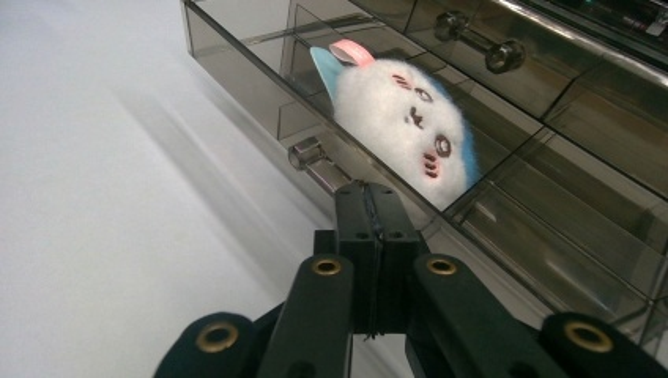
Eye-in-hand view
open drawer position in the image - column 260, row 81
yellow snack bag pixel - No yellow snack bag in this image
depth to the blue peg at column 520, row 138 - Not visible
